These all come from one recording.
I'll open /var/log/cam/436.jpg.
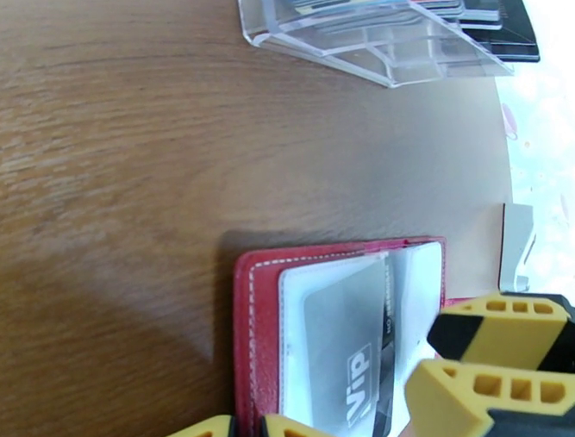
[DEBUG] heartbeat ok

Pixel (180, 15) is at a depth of 7.9 cm.
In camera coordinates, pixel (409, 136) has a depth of 17.0 cm.
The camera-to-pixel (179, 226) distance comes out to 7.9 cm.
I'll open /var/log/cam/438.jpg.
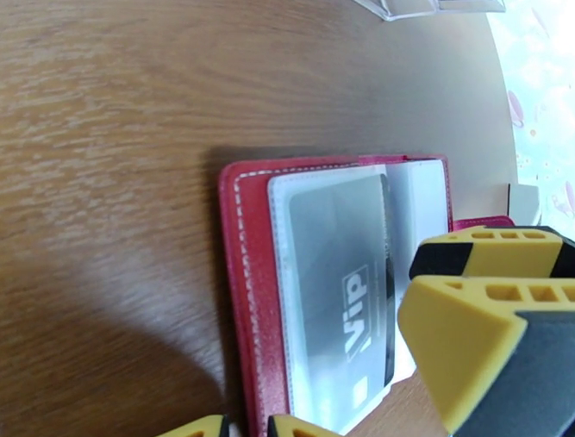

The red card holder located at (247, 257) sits 8.4 cm from the camera.
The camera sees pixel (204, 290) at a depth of 8.4 cm.
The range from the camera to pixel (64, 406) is 5.7 cm.
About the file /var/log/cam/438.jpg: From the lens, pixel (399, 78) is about 16.0 cm away.
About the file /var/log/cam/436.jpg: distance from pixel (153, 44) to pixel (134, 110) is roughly 1.8 cm
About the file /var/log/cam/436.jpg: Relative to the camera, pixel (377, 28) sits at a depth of 9.5 cm.
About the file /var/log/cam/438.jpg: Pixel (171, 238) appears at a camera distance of 7.7 cm.
